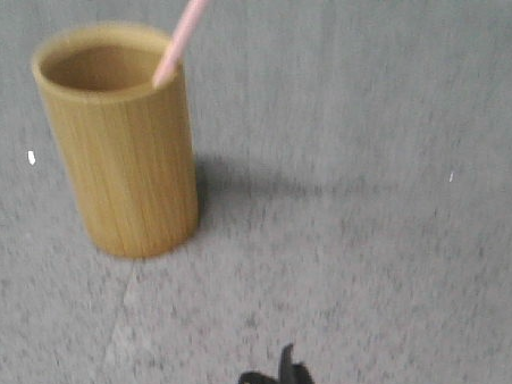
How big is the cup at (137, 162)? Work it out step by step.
Physical size ≈ 14.4 cm
Opposite edges: (93, 27), (166, 250)
Size in pixels = sqrt((166 - 93)^2 + (250 - 27)^2) = 235 px
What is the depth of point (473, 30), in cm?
60.1
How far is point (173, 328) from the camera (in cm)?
34.7
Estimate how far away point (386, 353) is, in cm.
33.6
